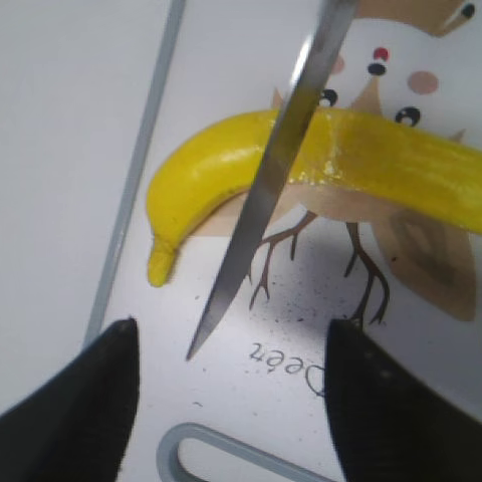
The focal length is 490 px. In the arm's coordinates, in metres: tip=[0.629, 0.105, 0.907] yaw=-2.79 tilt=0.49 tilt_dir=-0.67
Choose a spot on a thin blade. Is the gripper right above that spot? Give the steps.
Thin blade: at (224, 291)
Spot straight below the gripper: (296, 308)
Error right in the image ≈ -0.037 m
Error up in the image ≈ 0.007 m
Image right, in the arm's axes = (cos(yaw), sin(yaw)) = (cos(-2.79), sin(-2.79)) = (-0.939, -0.344)
Image up, in the arm's axes = (-sin(yaw), cos(yaw)) = (0.344, -0.939)
Move = error right × image right + error up × image up = -0.037 × (-0.939, -0.344) + 0.007 × (0.344, -0.939) = (0.037, 0.006) m
Target = tip + move = (0.629, 0.105) + (0.037, 0.006) = (0.666, 0.111) m
Length of the move = √(0.037² + 0.006²) = 0.037 m
Lined up (within 0.02 m)? 0.037 ≥ 0.02, so no
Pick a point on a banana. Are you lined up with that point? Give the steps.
Banana: at (357, 151)
Spot straight below the gripper: (296, 308)
Error right in the image ≈ 0.030 m
Error up in the image ≈ 0.069 m
Image right, in the arm's axes = (cos(yaw), sin(yaw)) = (cos(-2.79), sin(-2.79)) = (-0.939, -0.344)
Image up, in the arm's axes = (-sin(yaw), cos(yaw)) = (0.344, -0.939)
Move = error right × image right + error up × image up = 0.030 × (-0.939, -0.344) + 0.069 × (0.344, -0.939) = (-0.004, -0.075) m
Target = tip + move = (0.629, 0.105) + (-0.004, -0.075) = (0.625, 0.030) m
Length of the move = √((-0.004)² + (-0.075)²) = 0.075 m
Lined up (within 0.02 m)? 0.075 ≥ 0.02, so no
